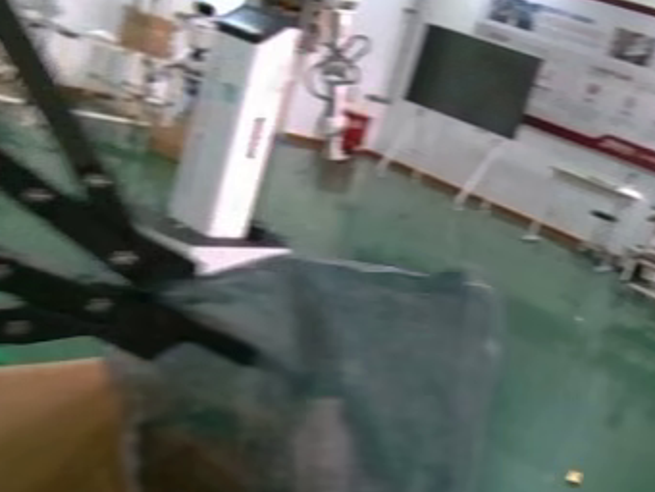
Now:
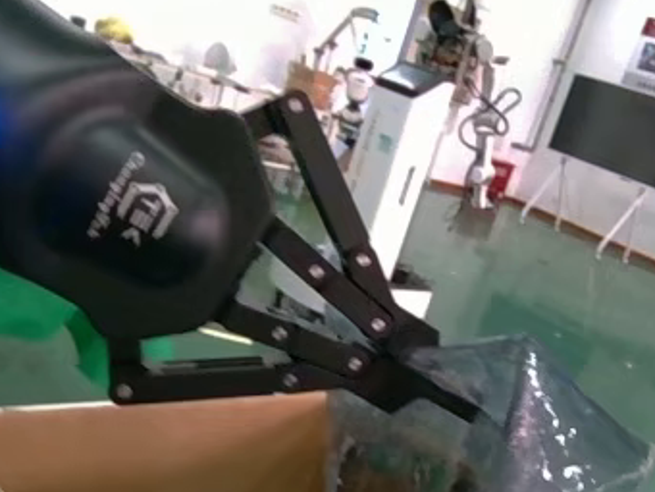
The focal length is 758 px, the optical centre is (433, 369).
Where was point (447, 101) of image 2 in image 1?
[292, 47]
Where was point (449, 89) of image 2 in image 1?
[294, 35]
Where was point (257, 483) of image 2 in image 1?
[74, 456]
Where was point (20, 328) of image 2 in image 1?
out of view
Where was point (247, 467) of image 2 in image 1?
[60, 440]
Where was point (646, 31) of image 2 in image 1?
out of view
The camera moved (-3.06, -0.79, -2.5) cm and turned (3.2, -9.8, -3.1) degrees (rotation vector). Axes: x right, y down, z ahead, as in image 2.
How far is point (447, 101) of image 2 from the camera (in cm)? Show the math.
In image 1: (292, 47)
Lens distortion: small
Without the rotation = (292, 47) rotated by (-3.2, 9.8, 3.1) degrees = (441, 97)
Parallax in x = 441 − 447 = -6 px, too small to triangulate
Depth ≈ 322.3 cm
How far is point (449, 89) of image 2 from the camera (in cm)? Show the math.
In image 1: (294, 35)
Lens distortion: small
Without the rotation = (294, 35) rotated by (-3.2, 9.8, 3.1) degrees = (443, 85)
Parallax in x = 443 − 449 = -6 px, too small to triangulate
Depth ≈ 319.6 cm
